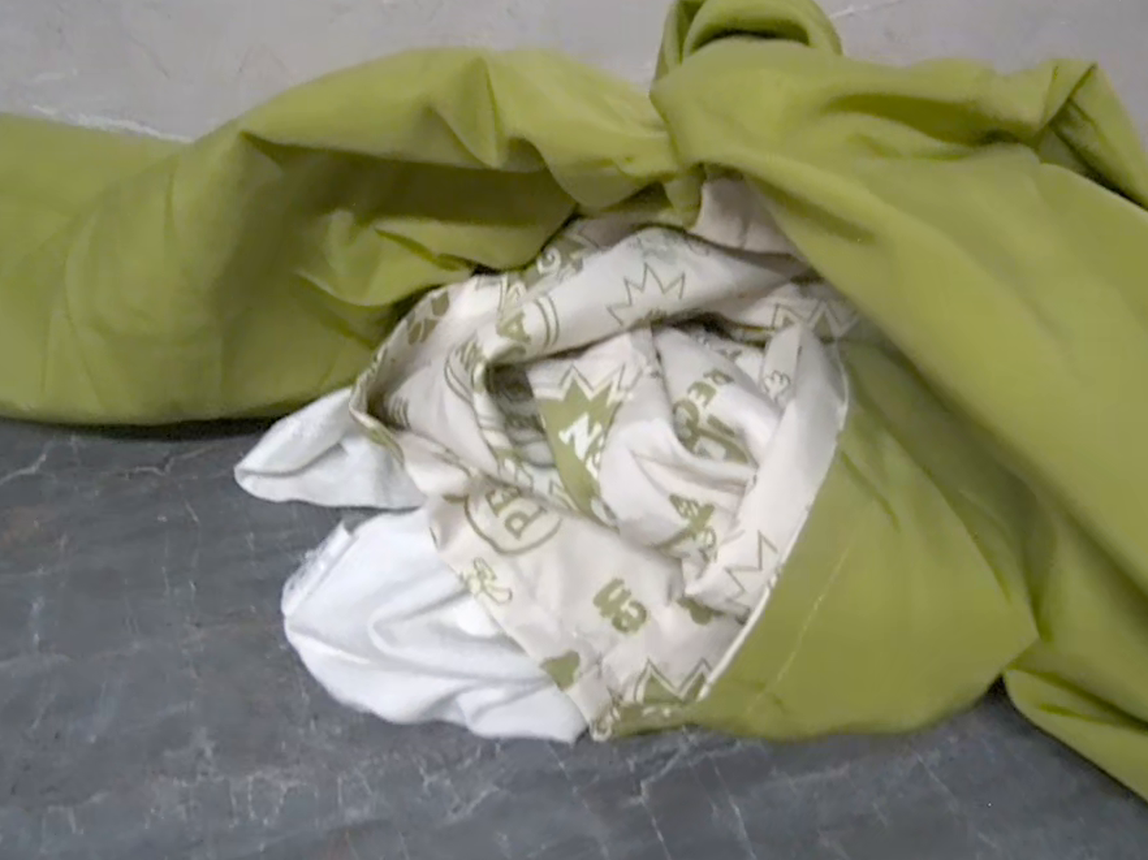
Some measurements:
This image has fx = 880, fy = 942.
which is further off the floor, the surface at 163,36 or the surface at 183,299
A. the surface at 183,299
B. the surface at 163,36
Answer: B
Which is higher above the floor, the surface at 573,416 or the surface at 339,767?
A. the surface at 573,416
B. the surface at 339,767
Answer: A
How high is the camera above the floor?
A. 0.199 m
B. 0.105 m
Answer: A
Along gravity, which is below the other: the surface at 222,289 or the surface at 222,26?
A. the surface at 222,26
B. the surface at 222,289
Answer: B
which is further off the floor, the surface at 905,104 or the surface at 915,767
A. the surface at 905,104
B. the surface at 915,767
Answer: A
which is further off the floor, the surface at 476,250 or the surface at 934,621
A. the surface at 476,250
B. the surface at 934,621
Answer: A
